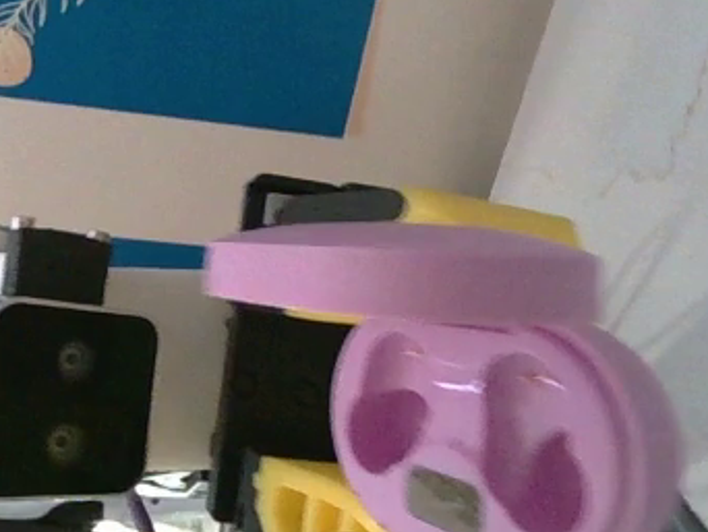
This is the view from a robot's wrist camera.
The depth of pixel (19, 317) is 15.8 centimeters.
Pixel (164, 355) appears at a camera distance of 19.4 centimeters.
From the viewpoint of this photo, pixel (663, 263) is 53.5 centimeters away.
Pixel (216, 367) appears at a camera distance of 20.3 centimeters.
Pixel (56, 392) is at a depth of 16.3 centimeters.
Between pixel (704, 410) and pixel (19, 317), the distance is 43.2 centimeters.
